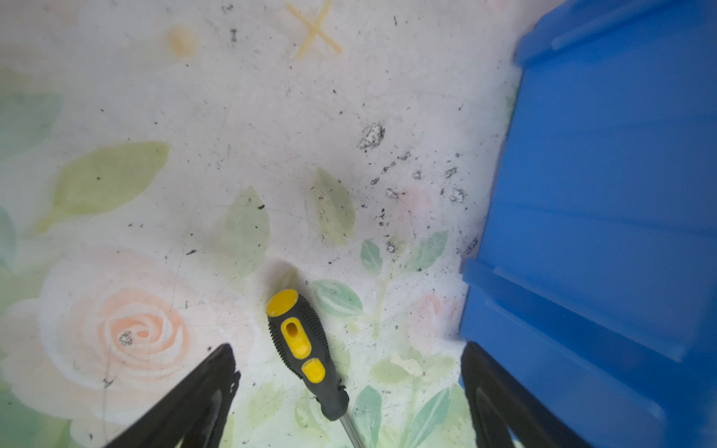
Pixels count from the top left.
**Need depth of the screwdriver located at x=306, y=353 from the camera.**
5.1 inches

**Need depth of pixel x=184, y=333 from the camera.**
5.3 inches

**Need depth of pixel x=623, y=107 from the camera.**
4.1 inches

